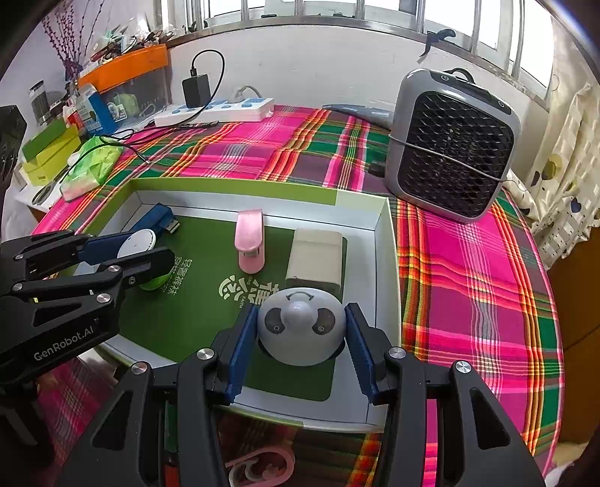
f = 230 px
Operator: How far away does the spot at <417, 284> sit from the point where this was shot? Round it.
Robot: 0.15 metres
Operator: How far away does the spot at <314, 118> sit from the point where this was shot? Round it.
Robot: 0.35 metres
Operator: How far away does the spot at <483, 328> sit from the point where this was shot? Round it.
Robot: 0.12 metres
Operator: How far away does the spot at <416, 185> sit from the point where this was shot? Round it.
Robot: 0.18 metres
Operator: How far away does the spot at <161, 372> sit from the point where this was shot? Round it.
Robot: 0.07 metres
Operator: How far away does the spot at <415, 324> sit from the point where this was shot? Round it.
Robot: 0.13 metres
